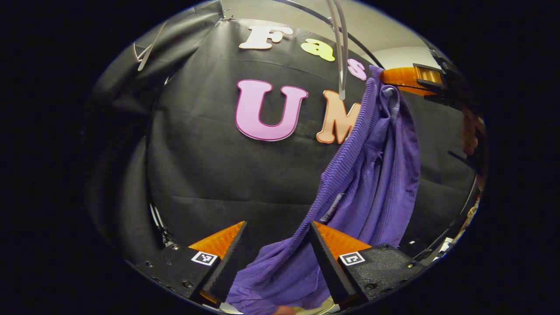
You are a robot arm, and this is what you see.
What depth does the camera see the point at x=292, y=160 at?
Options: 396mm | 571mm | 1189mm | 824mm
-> 571mm
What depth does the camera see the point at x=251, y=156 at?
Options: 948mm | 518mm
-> 518mm
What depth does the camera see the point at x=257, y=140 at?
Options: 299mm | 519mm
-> 519mm
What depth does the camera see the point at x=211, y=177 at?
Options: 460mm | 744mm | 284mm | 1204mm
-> 460mm
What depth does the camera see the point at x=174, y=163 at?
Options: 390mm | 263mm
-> 390mm
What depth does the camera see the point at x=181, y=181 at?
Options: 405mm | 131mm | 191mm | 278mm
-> 405mm
